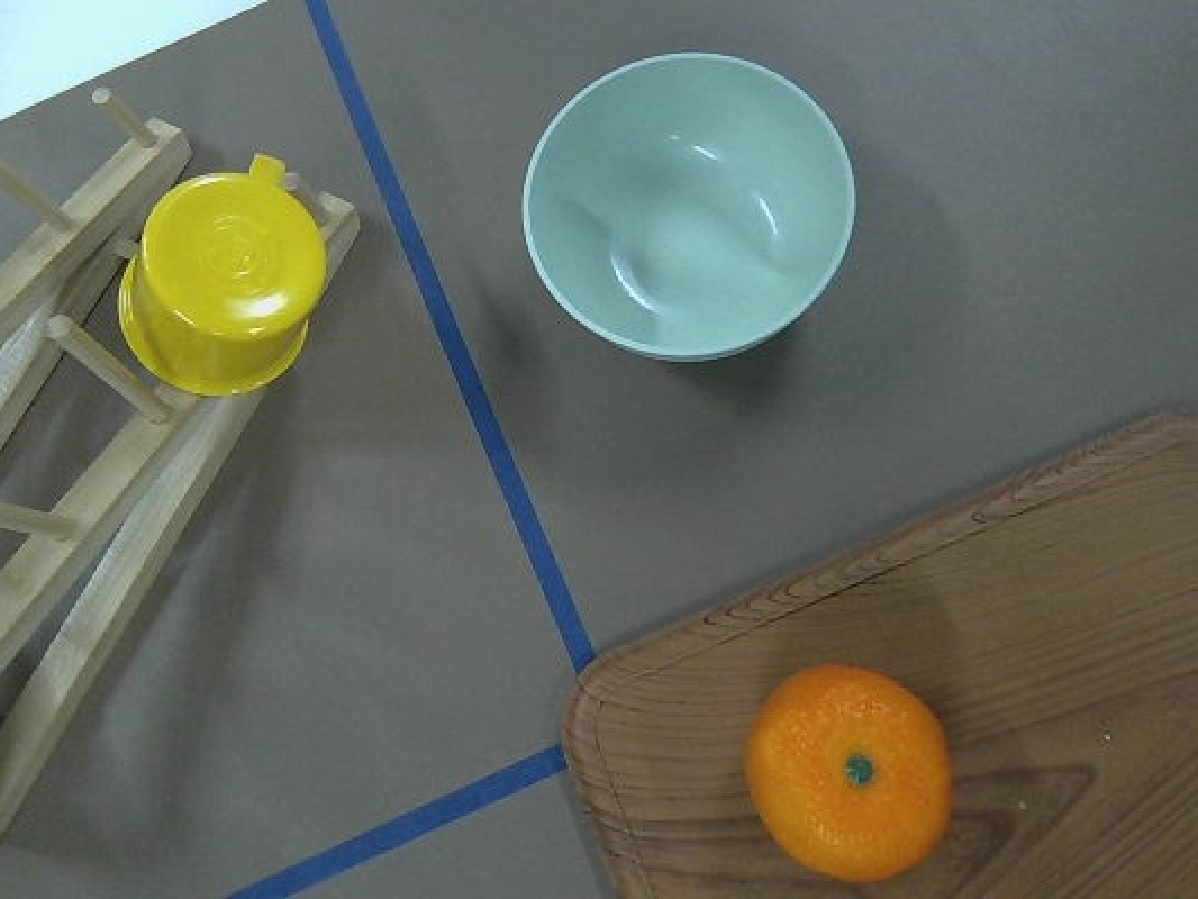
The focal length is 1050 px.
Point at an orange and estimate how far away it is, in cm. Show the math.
Location: (848, 758)
Opposite edges: (747, 774), (949, 774)
Size in pixels = 949 - 747 = 202 px
Actual size ~ 6.7 cm
Distance = focal length * actual size / size in pixels = 1050 * 6.7 / 202 = 34.8 cm
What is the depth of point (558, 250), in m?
0.445
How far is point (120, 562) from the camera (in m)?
0.453
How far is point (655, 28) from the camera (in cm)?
52.5
